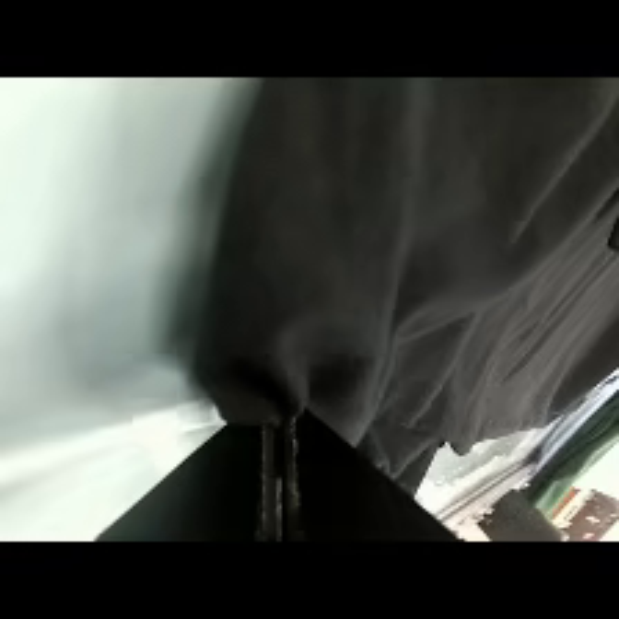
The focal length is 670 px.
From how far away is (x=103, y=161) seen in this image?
0.309 feet

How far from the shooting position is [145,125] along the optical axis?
95 mm

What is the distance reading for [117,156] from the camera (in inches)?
3.74

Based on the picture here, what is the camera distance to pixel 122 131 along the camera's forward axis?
93 mm
